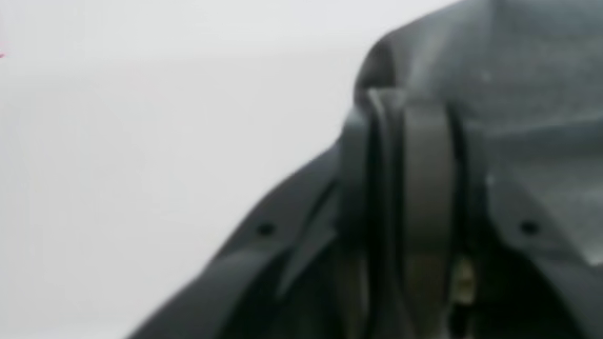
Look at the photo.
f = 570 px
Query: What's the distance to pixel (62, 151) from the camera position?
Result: 24.8 centimeters
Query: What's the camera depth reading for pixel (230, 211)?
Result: 23.5 centimeters
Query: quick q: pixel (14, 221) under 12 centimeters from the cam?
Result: No
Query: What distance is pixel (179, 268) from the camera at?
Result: 23.8 centimeters
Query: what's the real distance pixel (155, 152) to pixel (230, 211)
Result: 3.8 centimeters
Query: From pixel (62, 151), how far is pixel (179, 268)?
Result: 6.6 centimeters
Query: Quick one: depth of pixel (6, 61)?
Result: 25.3 centimeters
